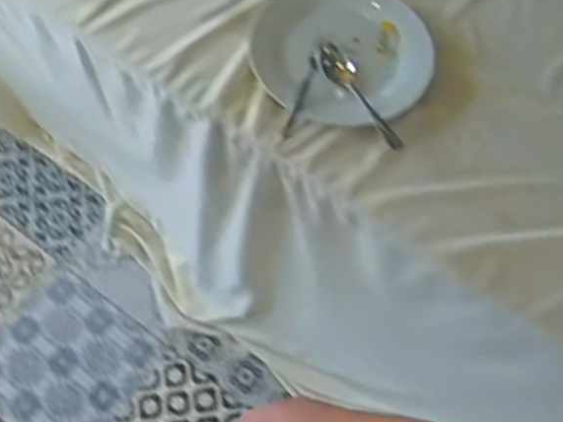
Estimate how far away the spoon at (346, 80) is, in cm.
89.7
